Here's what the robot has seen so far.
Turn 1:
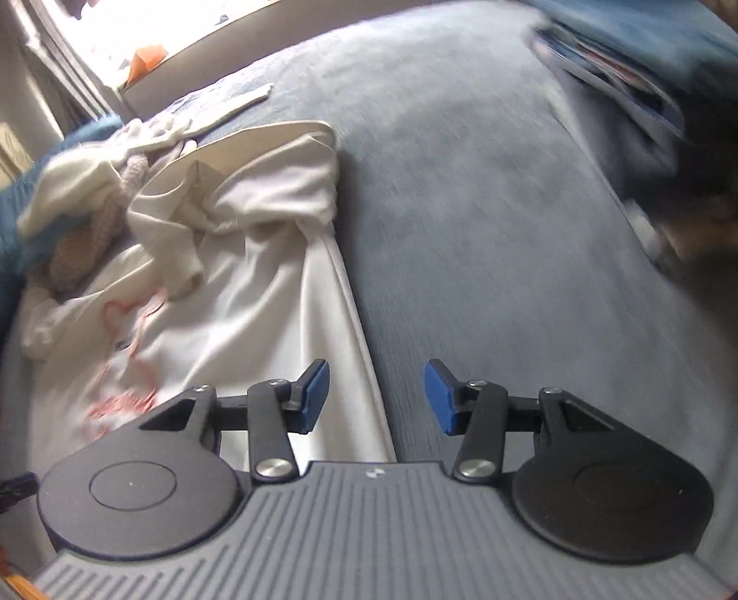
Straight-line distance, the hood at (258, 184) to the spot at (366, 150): 117 millimeters.
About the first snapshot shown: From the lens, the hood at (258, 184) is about 320 millimeters away.
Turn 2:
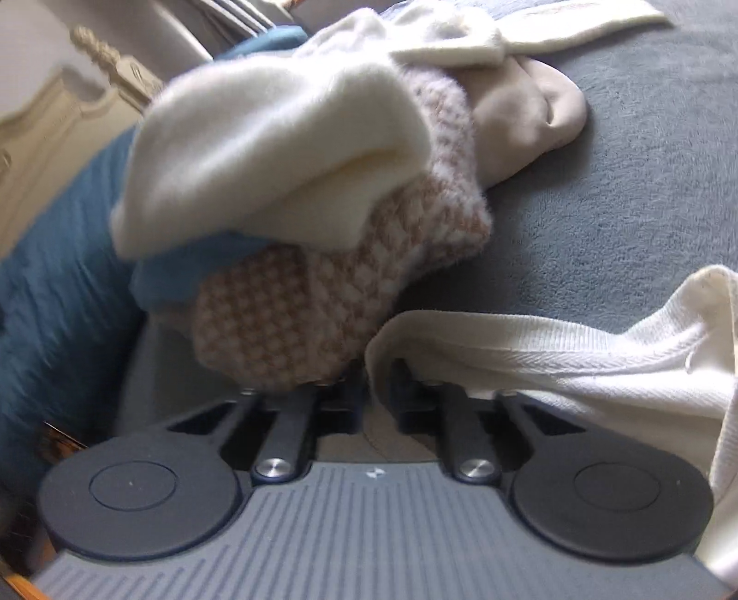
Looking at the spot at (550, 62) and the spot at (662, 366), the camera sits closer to the spot at (662, 366).
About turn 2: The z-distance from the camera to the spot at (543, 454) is 60 millimeters.
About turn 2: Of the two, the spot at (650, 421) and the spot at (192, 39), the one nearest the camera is the spot at (650, 421).
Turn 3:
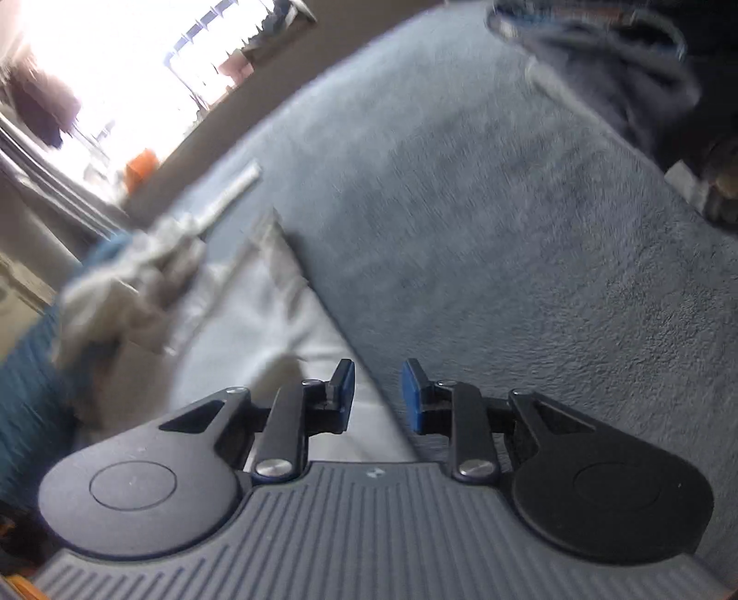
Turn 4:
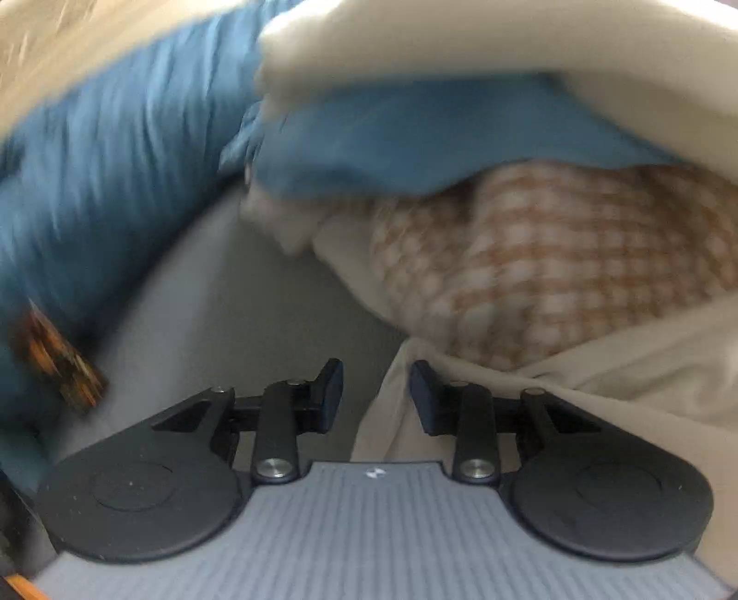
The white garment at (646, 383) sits 96 millimeters from the camera.
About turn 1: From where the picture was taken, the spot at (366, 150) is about 348 millimeters away.
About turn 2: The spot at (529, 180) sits 216 millimeters from the camera.
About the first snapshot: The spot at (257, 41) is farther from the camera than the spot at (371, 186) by 984 millimeters.
